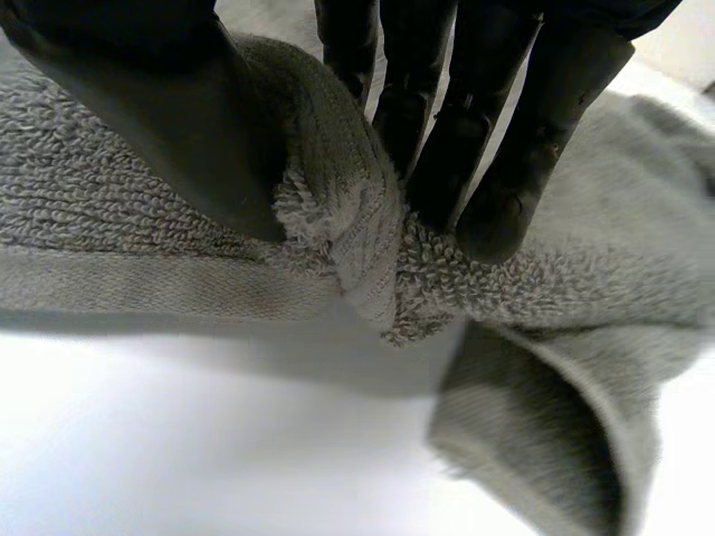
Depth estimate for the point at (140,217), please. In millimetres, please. It's 140 mm away.
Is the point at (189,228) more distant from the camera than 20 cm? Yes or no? No
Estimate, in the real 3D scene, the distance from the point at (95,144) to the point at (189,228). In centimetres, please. I get 4.0 cm.
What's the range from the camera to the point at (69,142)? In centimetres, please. 13.8 cm or so.
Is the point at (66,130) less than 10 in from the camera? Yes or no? Yes
